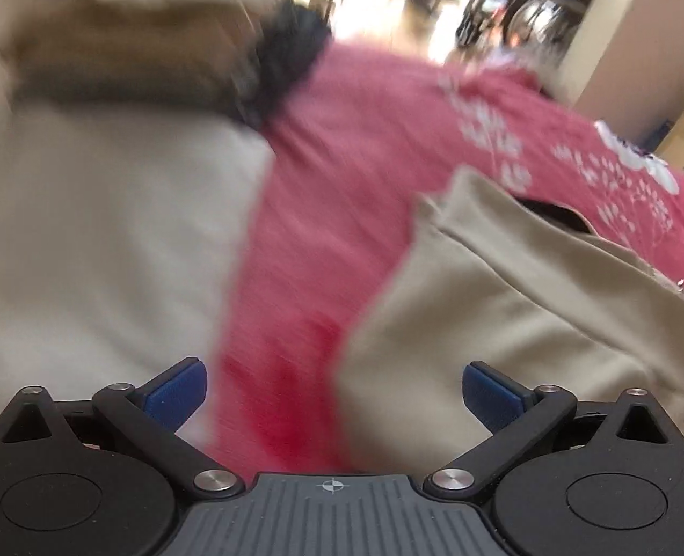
<question>Give the depth of the spot at (642,415) relative to the camera. Answer in a sentence.</question>
<answer>The z-distance from the camera to the spot at (642,415) is 0.077 meters.</answer>
<question>Please compute the straight-line distance between the spot at (242,187) and the spot at (548,133). Answer in a sentence.</question>
<answer>Between the spot at (242,187) and the spot at (548,133), the distance is 0.382 meters.</answer>
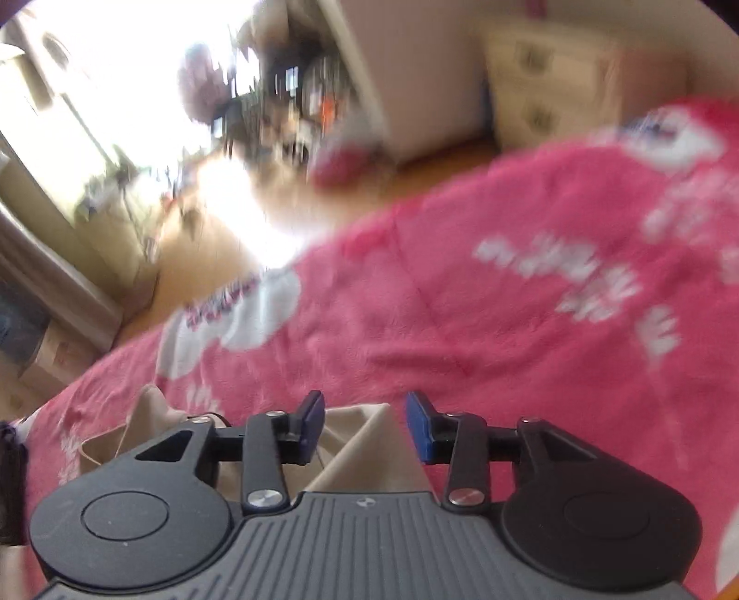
<question>Give the depth of the spot at (232,541) relative to the camera. Answer in a sentence.</question>
<answer>The z-distance from the camera to the spot at (232,541) is 0.041 meters.</answer>
<question>Please compute the straight-line distance between the spot at (210,316) and the spot at (232,541). Answer in a sentence.</question>
<answer>Between the spot at (210,316) and the spot at (232,541), the distance is 0.343 meters.</answer>
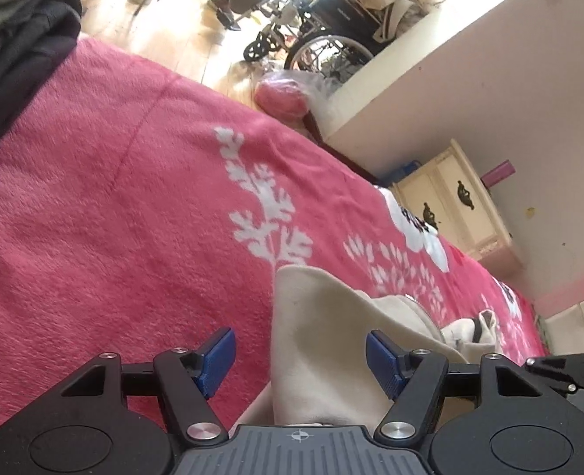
<question>Give the depth of the spot at (378,20) relative to the camera. Answer in a sentence.</question>
<answer>The z-distance from the camera to the spot at (378,20) is 1.337 meters.</answer>
<question>Please compute the straight-line distance between the spot at (325,134) and the spot at (440,229). Answer in a sentence.</question>
<answer>Between the spot at (325,134) and the spot at (440,229), the distance is 0.693 meters.</answer>
